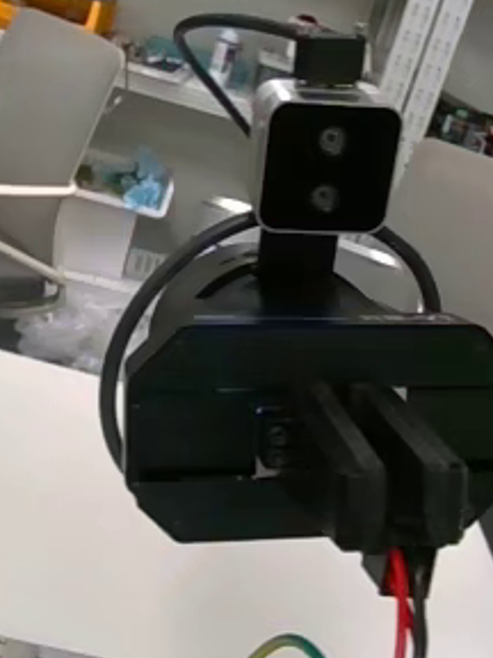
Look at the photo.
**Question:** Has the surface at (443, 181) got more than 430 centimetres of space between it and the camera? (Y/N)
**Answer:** N

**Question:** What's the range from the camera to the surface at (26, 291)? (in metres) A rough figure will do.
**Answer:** roughly 1.94 metres

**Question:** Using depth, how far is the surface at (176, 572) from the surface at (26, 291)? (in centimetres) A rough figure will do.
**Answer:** roughly 127 centimetres

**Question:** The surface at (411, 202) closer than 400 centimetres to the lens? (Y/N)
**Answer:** Y

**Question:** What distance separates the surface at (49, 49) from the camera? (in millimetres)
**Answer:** roughly 2001 millimetres

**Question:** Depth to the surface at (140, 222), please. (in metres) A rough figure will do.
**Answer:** roughly 2.80 metres

